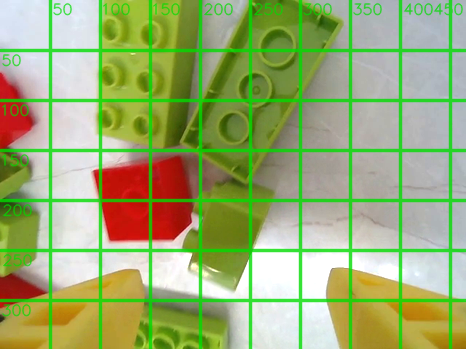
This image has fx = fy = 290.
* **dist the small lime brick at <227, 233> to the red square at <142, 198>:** 4.0 cm
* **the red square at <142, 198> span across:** 3.8 cm
